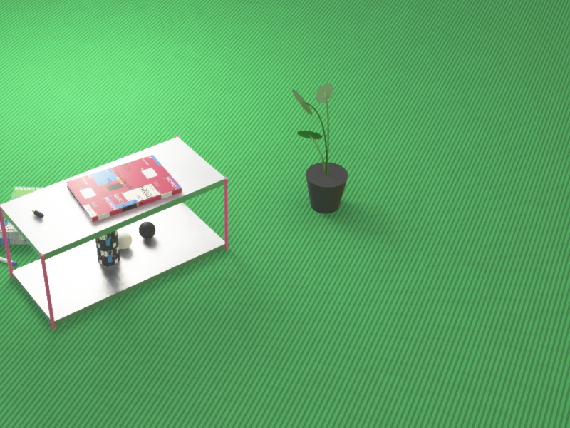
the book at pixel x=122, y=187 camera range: 7.8 feet.
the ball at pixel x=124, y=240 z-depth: 8.2 feet.
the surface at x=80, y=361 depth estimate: 7.4 feet.
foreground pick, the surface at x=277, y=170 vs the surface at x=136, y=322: The surface at x=136, y=322.
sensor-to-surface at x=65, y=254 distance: 8.2 feet.
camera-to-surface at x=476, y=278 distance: 8.2 feet.
